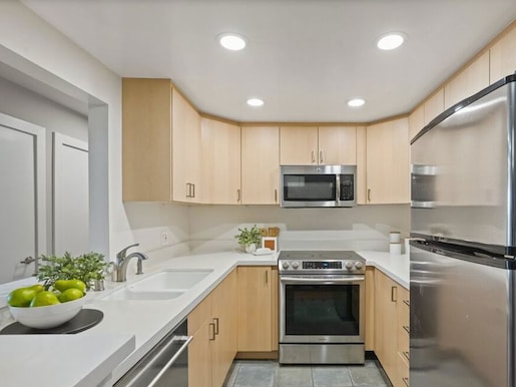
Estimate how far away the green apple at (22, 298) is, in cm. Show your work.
Endpoints: (8, 295), (38, 292)
Physical span ≈ 9.6 cm
Span in pixels = √((38 - 8)² + (295 - 292)²) = 30 px
Focal length ≈ 290 px
Distance = focal length × physical span / span in pixels = 290 × 9.6 / 30 = 92.8 cm
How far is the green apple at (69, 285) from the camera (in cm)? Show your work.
Endpoints: (53, 285), (86, 285)
Physical span ≈ 12.0 cm
Span in pixels = 86 - 53 = 33 px
Distance = focal length × physical span / span in pixels = 290 × 12.0 / 33 = 105.5 cm
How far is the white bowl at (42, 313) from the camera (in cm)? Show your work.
Endpoints: (9, 311), (86, 300)
Physical span ≈ 24.8 cm
Span in pixels = √((86 - 9)² + (311 - 300)²) = 78 px
Distance = focal length × physical span / span in pixels = 290 × 24.8 / 78 = 92.2 cm
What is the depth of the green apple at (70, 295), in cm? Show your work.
Endpoints: (58, 298), (83, 291)
Physical span ≈ 8.9 cm
Span in pixels = √((83 - 58)² + (298 - 291)²) = 26 px
Distance = focal length × physical span / span in pixels = 290 × 8.9 / 26 = 99.3 cm
